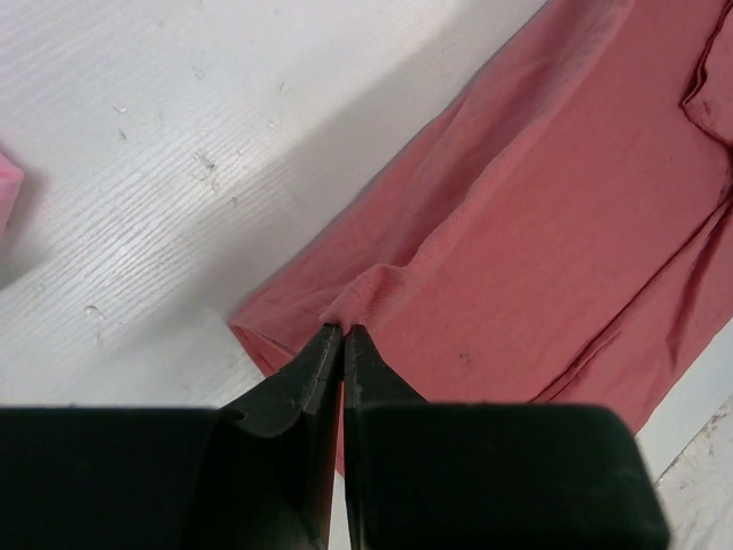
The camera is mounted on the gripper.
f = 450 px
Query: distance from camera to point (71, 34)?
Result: Around 21.3 cm.
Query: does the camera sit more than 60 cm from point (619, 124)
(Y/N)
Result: N.
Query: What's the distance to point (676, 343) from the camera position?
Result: Around 35.7 cm.
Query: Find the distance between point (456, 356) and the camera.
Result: Around 30.2 cm.
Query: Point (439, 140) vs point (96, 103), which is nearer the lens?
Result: Point (96, 103).
